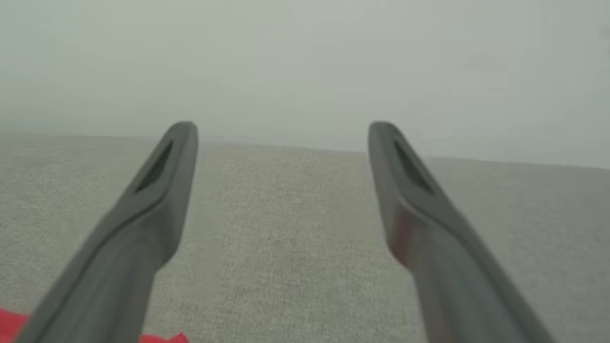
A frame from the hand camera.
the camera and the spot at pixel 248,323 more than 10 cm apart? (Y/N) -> Y
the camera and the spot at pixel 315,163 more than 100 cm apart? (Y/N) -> N
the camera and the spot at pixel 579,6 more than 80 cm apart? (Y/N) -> N
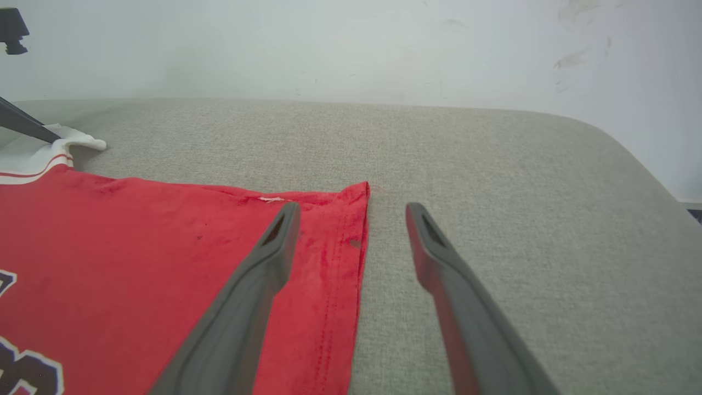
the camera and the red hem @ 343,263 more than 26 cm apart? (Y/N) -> N
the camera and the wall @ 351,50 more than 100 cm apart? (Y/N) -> N
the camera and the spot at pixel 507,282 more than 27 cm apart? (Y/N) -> N
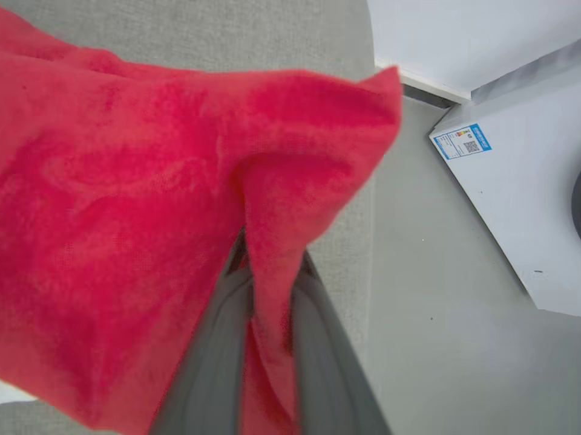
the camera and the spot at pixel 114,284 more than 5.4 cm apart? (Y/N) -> Y
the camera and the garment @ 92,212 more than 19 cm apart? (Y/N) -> N
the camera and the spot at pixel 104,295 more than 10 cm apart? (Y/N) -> Y
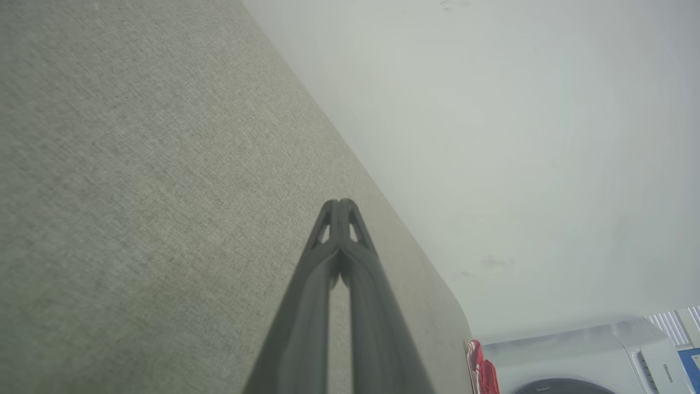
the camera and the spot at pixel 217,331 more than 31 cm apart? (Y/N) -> N
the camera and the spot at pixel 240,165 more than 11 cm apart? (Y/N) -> Y
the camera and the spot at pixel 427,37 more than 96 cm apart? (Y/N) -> N
